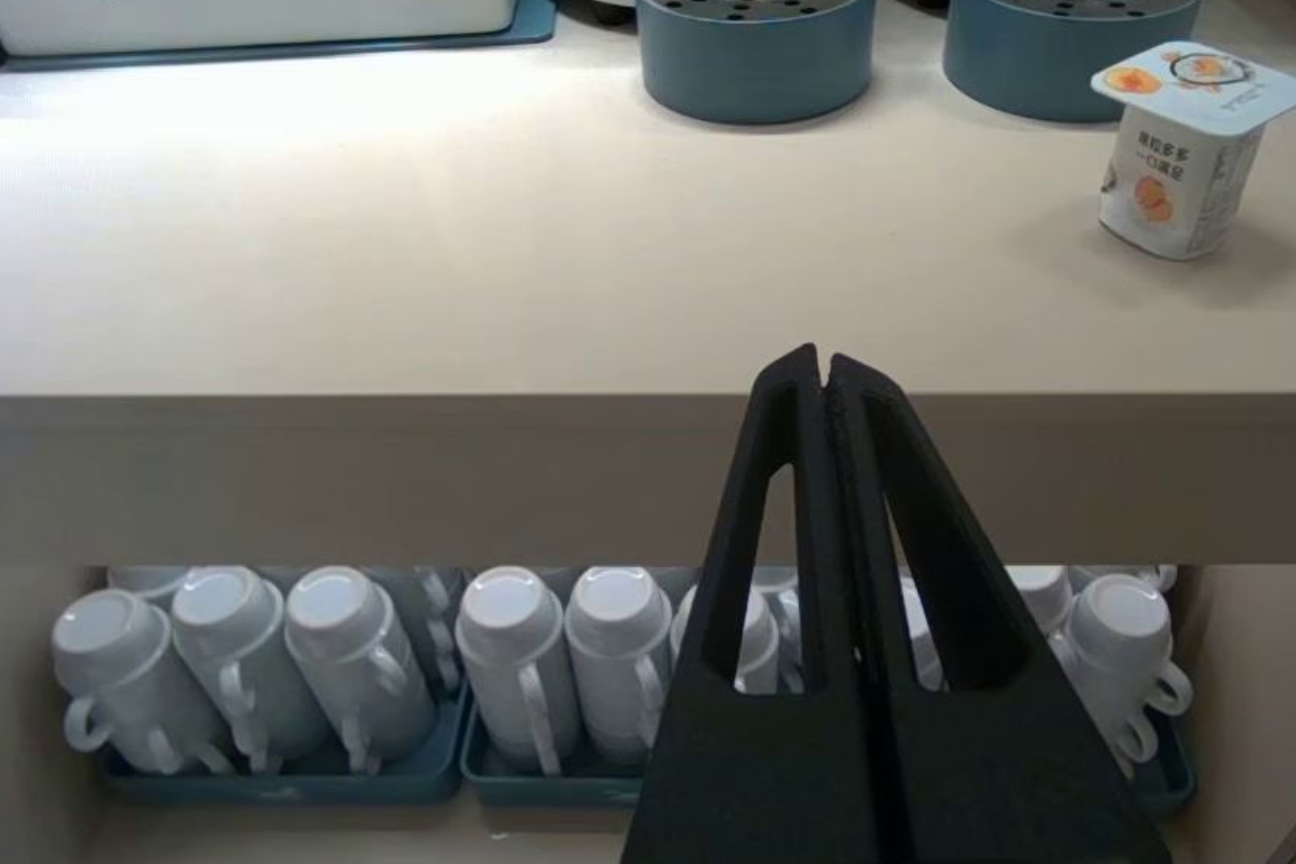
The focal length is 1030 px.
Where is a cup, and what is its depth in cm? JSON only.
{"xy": [1188, 153], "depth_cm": 37.4}
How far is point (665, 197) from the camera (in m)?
0.447
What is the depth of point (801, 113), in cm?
49.6
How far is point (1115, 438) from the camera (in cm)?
36.0
